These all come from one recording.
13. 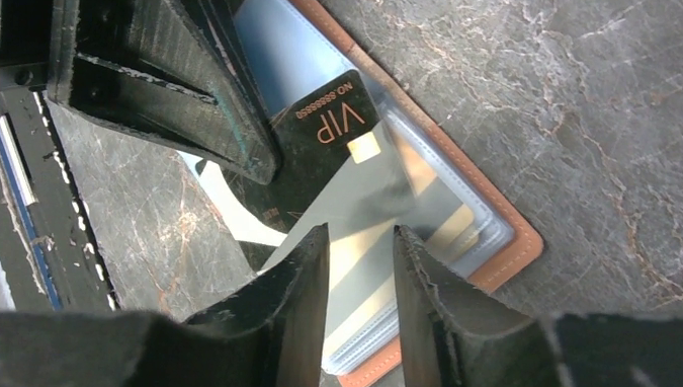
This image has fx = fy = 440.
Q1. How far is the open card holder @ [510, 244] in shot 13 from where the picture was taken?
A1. about 14.9 cm

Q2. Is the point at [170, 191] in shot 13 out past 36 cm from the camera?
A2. no

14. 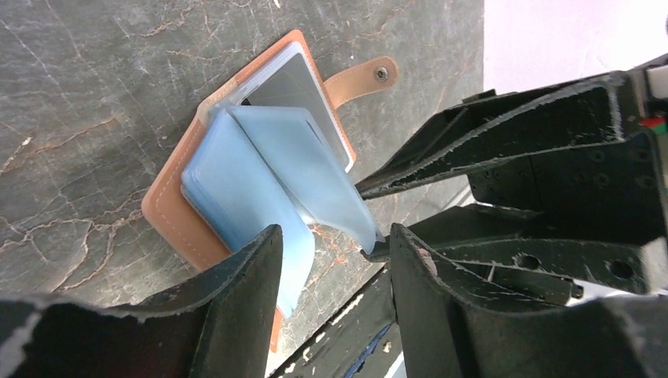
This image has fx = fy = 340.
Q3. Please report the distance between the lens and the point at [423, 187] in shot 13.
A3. about 15.4 cm

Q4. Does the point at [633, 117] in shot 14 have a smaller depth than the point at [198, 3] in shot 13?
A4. yes

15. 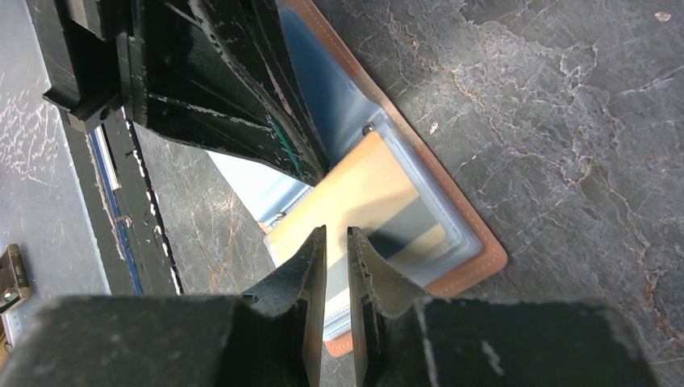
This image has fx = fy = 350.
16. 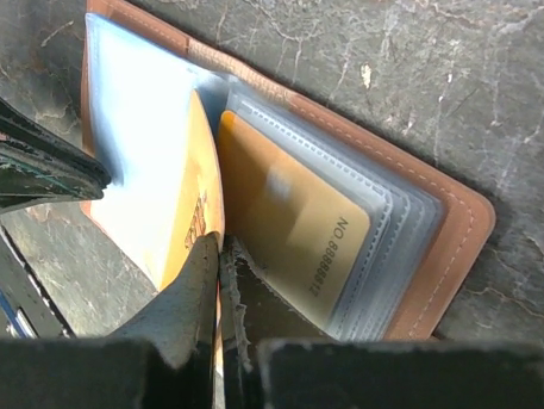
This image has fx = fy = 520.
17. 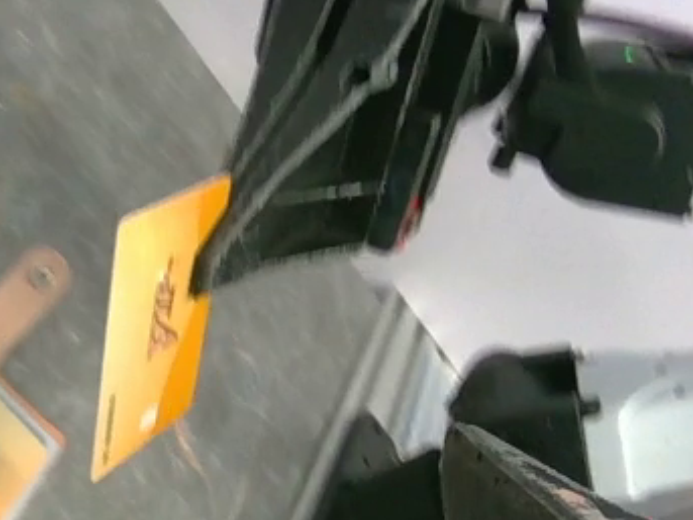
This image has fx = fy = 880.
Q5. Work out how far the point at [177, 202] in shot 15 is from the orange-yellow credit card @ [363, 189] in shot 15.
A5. about 16.9 cm

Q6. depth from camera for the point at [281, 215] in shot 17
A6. about 28.2 cm

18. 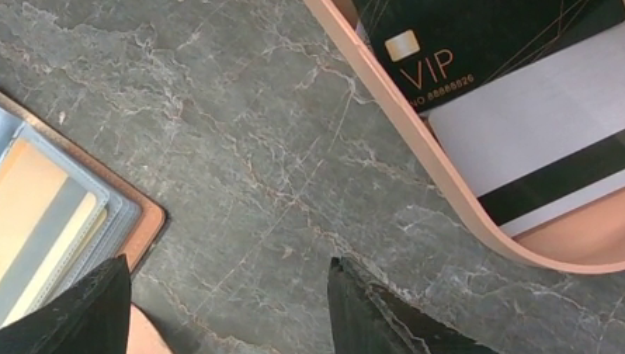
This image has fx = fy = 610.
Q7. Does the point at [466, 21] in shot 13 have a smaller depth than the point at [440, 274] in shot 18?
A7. yes

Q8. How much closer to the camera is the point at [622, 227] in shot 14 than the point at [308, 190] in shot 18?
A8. 11.7 cm

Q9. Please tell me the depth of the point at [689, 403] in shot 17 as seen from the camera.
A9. about 42.0 cm

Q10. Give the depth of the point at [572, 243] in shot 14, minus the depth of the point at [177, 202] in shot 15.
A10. -12.3 cm

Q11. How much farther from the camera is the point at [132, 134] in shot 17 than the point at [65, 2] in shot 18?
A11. 26.8 cm

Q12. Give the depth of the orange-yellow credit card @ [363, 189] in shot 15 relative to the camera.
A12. about 15.3 cm

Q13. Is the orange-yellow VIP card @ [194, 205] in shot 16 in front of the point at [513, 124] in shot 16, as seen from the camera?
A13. no

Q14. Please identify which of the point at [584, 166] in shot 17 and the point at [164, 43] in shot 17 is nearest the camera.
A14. the point at [584, 166] in shot 17

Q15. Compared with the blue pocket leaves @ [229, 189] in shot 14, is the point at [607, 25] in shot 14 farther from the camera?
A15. yes

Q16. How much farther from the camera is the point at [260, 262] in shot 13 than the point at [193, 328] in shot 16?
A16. 11.0 cm

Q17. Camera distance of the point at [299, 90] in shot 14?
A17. about 20.6 cm

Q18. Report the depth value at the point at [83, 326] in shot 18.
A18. about 9.7 cm

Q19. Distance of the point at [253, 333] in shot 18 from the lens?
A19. about 24.2 cm

